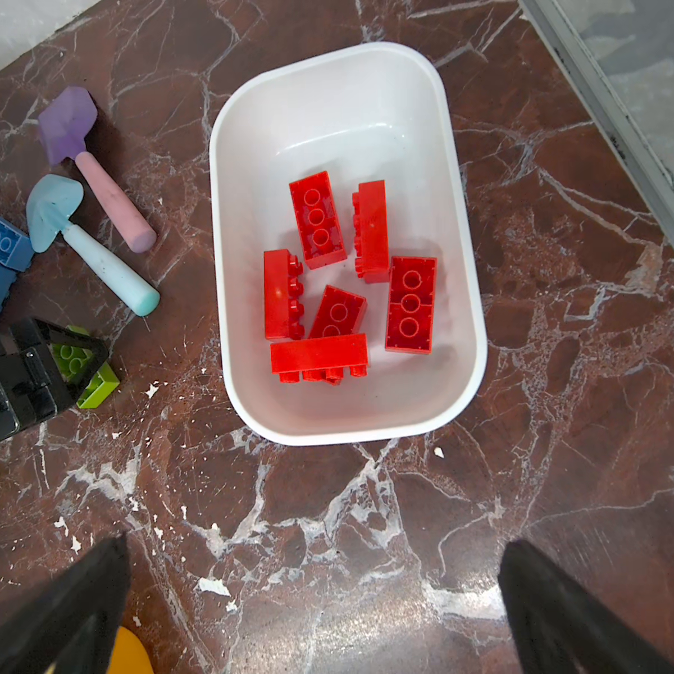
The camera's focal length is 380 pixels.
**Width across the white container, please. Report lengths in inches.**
Somewhere near 6.4 inches.

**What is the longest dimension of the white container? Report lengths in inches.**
I'd say 9.7 inches.

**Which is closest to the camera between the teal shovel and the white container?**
I'd say the white container.

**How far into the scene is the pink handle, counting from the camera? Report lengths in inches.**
It's 13.6 inches away.

